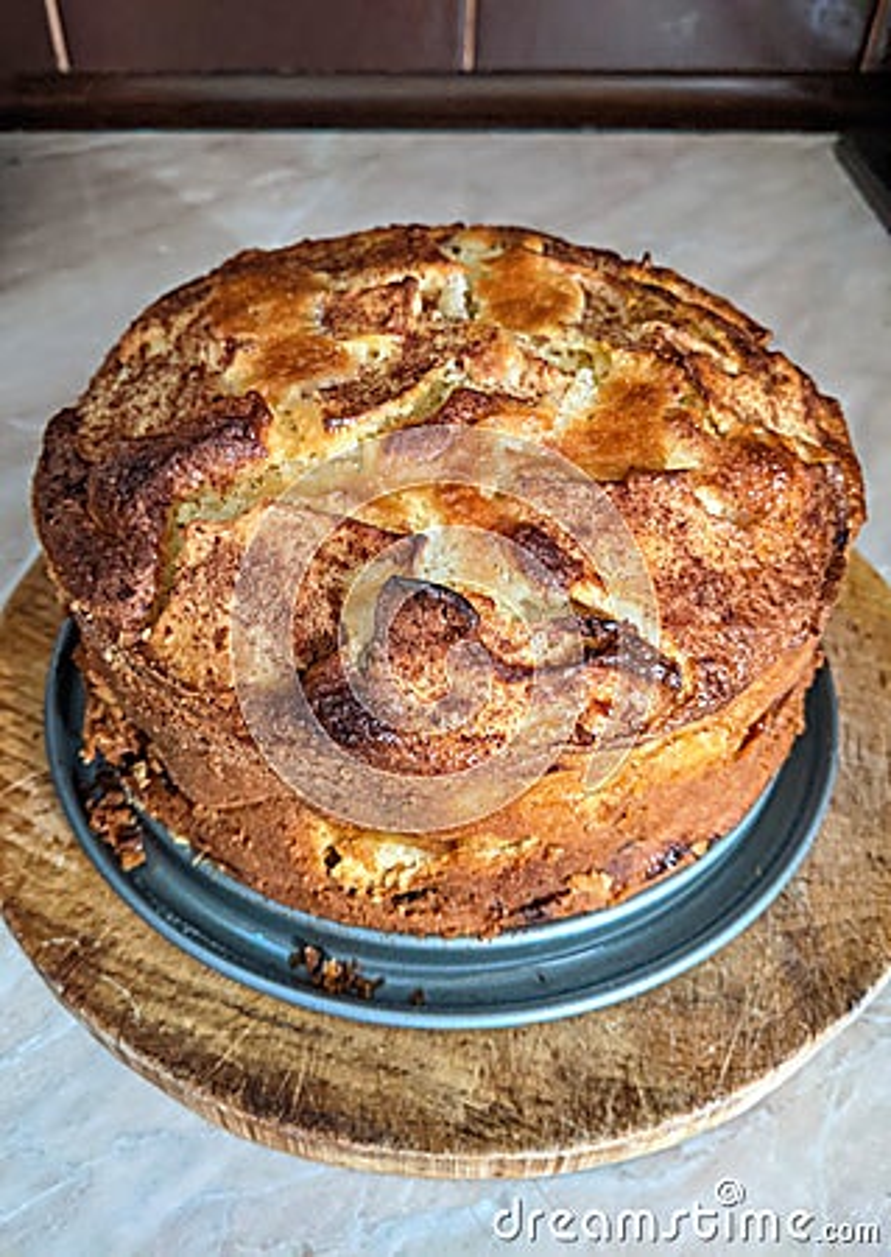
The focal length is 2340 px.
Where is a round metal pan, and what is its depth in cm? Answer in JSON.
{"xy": [459, 965], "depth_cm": 70.8}
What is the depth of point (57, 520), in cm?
71.2
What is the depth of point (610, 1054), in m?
0.691
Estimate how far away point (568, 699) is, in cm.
65.8
